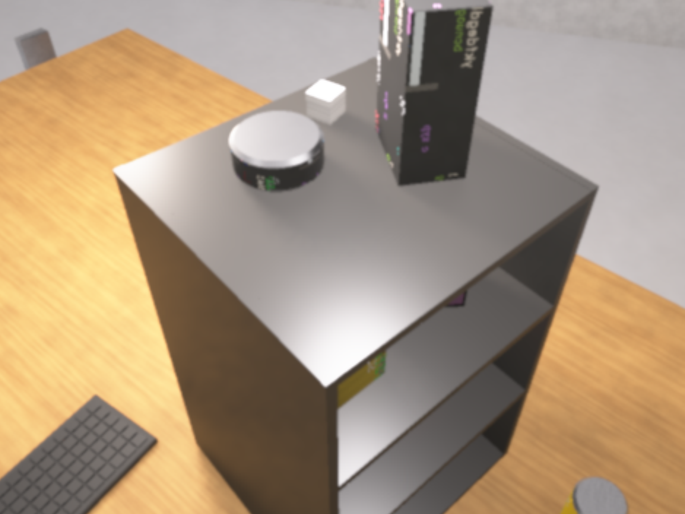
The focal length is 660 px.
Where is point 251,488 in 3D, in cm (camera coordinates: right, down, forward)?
(-10.8, 27.8, 81.7)

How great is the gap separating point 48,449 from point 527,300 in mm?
691

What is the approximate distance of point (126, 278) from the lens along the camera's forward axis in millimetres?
1204

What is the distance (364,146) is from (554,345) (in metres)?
0.614

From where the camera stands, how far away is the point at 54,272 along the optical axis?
3.983 ft

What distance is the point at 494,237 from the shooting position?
556 mm

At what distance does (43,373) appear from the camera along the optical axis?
1.066 meters

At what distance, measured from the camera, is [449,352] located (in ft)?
2.211

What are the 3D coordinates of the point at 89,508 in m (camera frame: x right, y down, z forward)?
(-0.332, 0.332, 0.907)

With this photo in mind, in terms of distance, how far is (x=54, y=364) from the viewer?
42.39 inches

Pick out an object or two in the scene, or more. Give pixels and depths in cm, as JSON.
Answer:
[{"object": "cube", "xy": [324, 102], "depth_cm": 65.5}, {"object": "keyboard", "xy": [37, 500], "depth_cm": 90.7}, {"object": "box", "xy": [430, 67], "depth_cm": 51.8}]

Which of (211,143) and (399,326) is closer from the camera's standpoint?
(399,326)

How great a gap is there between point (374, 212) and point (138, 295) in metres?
0.717

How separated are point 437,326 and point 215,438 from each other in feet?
1.101

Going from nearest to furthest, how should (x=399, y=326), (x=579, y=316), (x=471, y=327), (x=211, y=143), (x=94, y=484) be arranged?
(x=399, y=326) < (x=211, y=143) < (x=471, y=327) < (x=94, y=484) < (x=579, y=316)

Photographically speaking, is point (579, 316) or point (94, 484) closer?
point (94, 484)

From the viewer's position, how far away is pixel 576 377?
3.450 feet

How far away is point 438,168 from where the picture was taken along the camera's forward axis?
0.595m
